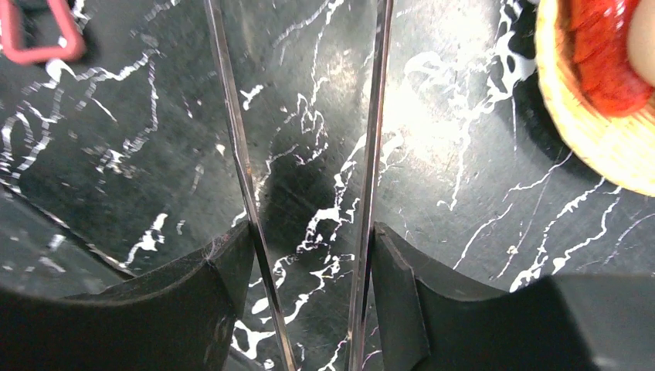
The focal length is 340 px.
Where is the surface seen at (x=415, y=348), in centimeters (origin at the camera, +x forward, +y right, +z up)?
(7.1, 1.9, -3.4)

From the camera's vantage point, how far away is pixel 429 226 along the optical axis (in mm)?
204

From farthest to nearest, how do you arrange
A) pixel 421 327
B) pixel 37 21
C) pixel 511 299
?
pixel 37 21
pixel 421 327
pixel 511 299

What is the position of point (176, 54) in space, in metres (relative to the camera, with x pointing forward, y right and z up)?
(0.183, -0.084, 0.074)

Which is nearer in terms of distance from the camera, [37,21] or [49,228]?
[37,21]

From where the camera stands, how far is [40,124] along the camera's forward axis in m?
0.188

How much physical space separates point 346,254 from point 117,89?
0.162 metres

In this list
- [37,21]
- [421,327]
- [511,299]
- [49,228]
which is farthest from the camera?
[49,228]

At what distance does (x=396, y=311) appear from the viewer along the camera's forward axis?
0.289 ft

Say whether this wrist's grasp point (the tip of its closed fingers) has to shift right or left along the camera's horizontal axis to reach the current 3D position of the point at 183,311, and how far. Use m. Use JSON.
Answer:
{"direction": "left", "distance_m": 0.023}

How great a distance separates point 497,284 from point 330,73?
0.166m

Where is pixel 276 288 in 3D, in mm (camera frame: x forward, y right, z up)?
(209, -32, -62)

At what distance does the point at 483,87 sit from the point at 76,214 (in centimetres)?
25.0

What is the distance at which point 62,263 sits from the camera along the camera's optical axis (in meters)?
0.206

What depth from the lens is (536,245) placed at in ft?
0.681

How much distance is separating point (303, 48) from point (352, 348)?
187 mm

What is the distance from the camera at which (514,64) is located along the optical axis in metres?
0.187

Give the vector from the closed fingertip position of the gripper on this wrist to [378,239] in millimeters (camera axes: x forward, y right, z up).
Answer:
(-30, 26, -1)

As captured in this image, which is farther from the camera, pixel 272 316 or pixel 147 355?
pixel 272 316

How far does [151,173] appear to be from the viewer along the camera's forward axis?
19.5cm

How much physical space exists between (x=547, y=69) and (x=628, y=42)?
1.21 inches

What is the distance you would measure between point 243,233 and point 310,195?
7.5 centimetres

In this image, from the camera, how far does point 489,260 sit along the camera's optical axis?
0.209 metres

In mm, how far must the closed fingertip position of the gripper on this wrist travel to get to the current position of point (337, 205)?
54

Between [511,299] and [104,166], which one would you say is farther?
[104,166]

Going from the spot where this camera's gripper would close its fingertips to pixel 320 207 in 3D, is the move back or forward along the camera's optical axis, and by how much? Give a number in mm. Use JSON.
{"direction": "forward", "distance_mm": 51}

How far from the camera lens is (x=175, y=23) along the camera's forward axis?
0.592ft
